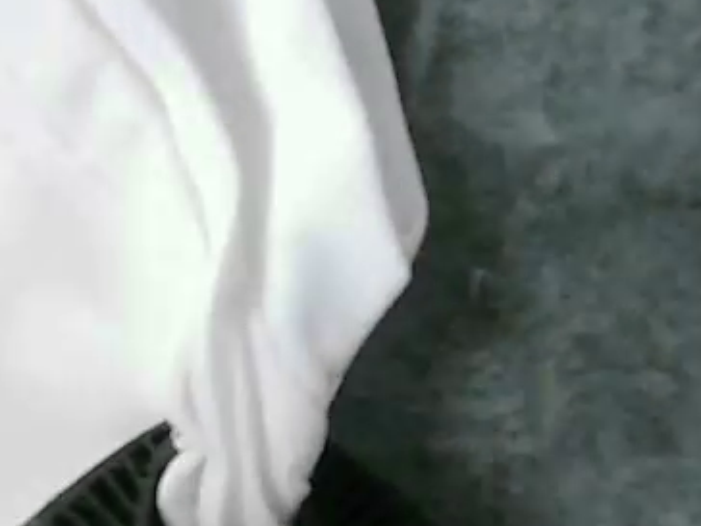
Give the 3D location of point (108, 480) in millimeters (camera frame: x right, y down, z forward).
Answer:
(-31, 28, 111)

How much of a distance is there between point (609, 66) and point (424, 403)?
0.053m

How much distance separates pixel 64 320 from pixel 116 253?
0.014 metres

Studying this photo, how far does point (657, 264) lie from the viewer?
0.121 metres

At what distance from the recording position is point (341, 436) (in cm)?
13.3

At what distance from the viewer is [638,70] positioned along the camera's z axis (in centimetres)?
11.7

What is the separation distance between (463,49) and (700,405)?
0.059 meters

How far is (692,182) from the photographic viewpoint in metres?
0.118

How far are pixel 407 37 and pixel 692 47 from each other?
0.035 metres

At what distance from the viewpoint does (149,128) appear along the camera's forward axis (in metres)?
0.122

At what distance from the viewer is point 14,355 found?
13.3cm

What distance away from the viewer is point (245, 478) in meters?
0.118

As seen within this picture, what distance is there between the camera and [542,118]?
120mm

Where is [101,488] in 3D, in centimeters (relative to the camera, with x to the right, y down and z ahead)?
(-3.2, 2.9, 10.9)

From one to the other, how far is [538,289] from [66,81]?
72 mm

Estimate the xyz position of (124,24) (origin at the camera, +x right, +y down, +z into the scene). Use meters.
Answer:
(-0.030, -0.032, 0.119)

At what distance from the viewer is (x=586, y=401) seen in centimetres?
12.6

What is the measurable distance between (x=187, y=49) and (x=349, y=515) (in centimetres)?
6.5
